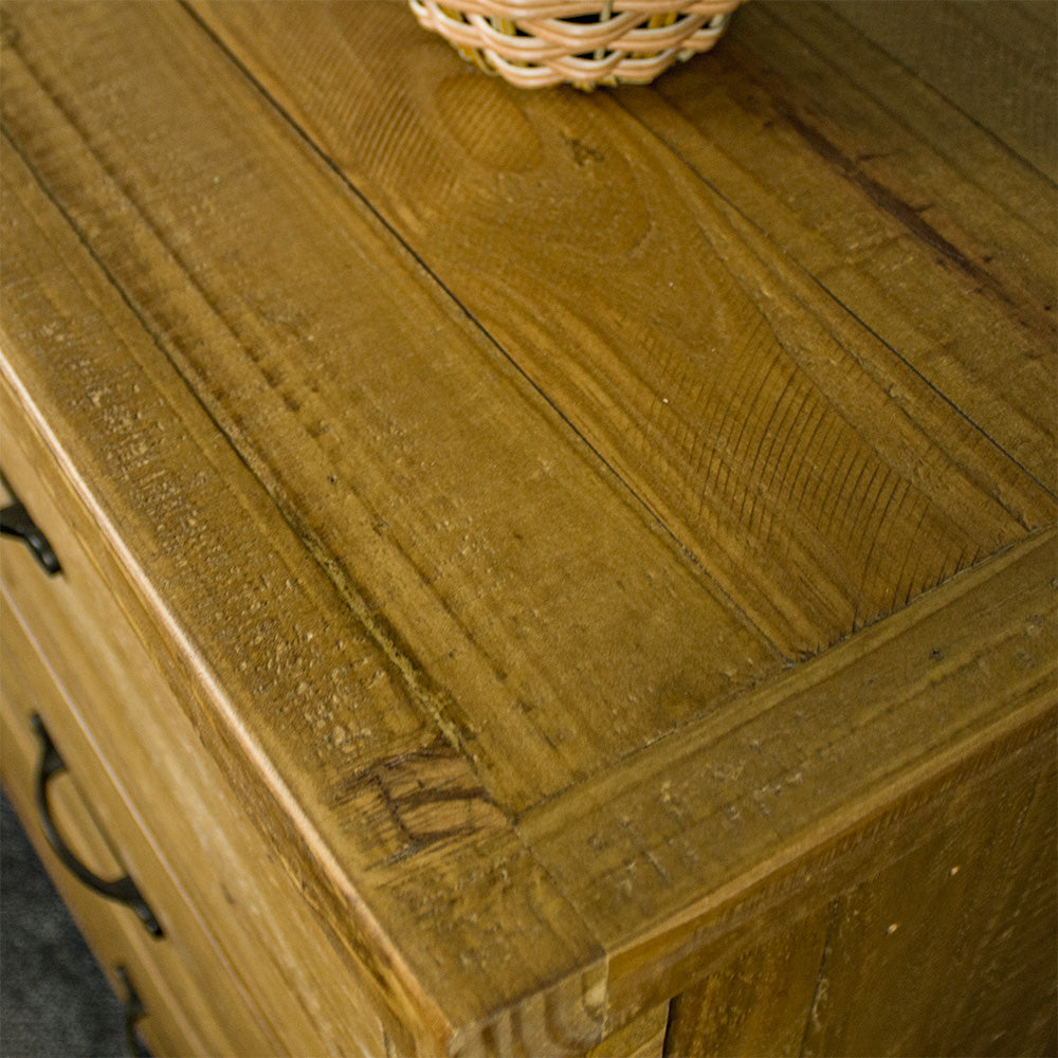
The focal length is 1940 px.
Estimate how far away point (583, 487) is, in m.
0.55
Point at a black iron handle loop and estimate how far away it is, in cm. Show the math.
Location: (62, 850)
Opposite edges: (31, 718), (158, 936)
Apparent span = √((158 − 31)² + (936 − 718)²) = 252 px
Real span ≈ 10.0 cm
Distance = focal length × real span ÷ apparent span = 1940 × 10.0 ÷ 252 = 77.0 cm
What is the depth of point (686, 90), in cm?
65.3
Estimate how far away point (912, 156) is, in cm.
62.9
